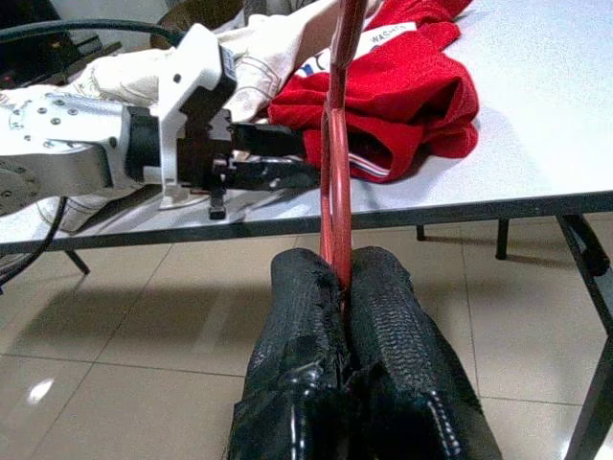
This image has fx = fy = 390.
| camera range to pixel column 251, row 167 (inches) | 12 |
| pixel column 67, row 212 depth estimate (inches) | 14 |
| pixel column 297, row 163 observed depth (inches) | 12 |
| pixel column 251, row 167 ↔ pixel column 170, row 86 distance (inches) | 3 |
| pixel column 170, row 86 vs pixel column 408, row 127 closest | pixel column 170, row 86 |
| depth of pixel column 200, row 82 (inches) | 9 |
